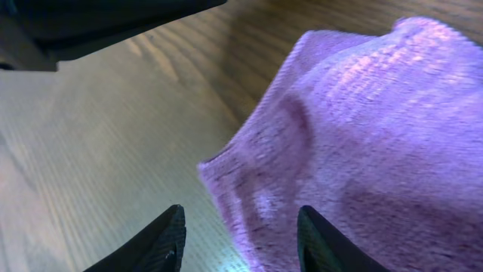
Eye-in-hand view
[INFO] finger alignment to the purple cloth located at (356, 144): 2.1 inches right, 0.8 inches up.
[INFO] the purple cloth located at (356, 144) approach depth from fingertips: 1.1 inches.
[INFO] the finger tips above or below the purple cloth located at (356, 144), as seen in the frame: Below.
